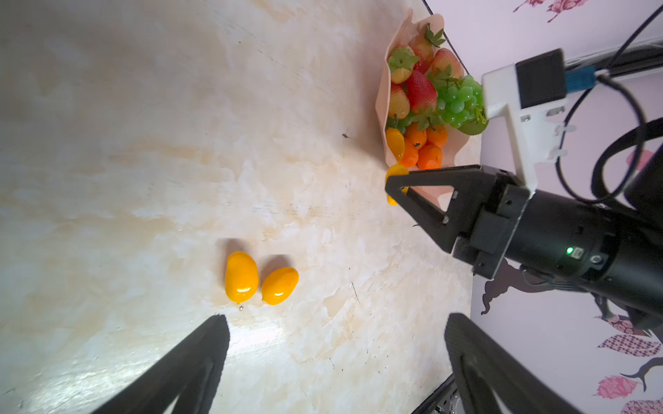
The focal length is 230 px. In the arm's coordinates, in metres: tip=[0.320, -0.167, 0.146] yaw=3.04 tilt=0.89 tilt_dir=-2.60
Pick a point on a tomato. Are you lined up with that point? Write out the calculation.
Tomato: at (394, 143)
Spot straight below the gripper: (226, 270)
Gap right in the image ~ 0.189 m
Gap up in the image ~ 0.119 m
Image right, in the arm's axes = (cos(yaw), sin(yaw)) = (cos(3.04), sin(3.04)) = (-0.995, 0.101)
Image up, in the arm's axes = (-sin(yaw), cos(yaw)) = (-0.101, -0.995)
Move = gap right * image right + gap up * image up = 0.189 * (-0.995, 0.101) + 0.119 * (-0.101, -0.995) = (-0.200, -0.099) m
Target = tip + move = (0.320, -0.167) + (-0.200, -0.099) = (0.120, -0.266) m
Length of the move = sqrt((-0.200)**2 + (-0.099)**2) = 0.223 m
Lined up (within 0.02 m)? 0.223 >= 0.02, so no
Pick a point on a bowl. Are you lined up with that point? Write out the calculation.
Bowl: at (383, 89)
Spot straight below the gripper: (226, 270)
Gap right in the image ~ 0.155 m
Gap up in the image ~ 0.169 m
Image right, in the arm's axes = (cos(yaw), sin(yaw)) = (cos(3.04), sin(3.04)) = (-0.995, 0.101)
Image up, in the arm's axes = (-sin(yaw), cos(yaw)) = (-0.101, -0.995)
Move = gap right * image right + gap up * image up = 0.155 * (-0.995, 0.101) + 0.169 * (-0.101, -0.995) = (-0.171, -0.152) m
Target = tip + move = (0.320, -0.167) + (-0.171, -0.152) = (0.149, -0.319) m
Length of the move = sqrt((-0.171)**2 + (-0.152)**2) = 0.229 m
Lined up (within 0.02 m)? 0.229 >= 0.02, so no
